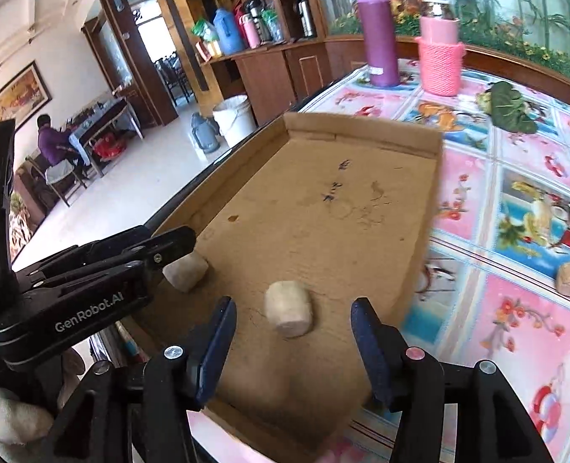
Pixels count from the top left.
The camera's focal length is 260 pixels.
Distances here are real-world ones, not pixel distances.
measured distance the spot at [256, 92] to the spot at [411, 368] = 5.9 ft.
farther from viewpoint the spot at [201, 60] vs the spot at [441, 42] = The spot at [201, 60].
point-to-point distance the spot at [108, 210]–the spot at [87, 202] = 2.4 ft.
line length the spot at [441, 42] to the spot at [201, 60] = 6.3 ft.
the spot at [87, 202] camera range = 7.8 ft.
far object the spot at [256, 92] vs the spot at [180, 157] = The spot at [180, 157].
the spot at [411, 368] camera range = 0.2 ft.
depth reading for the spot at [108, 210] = 6.7 ft.
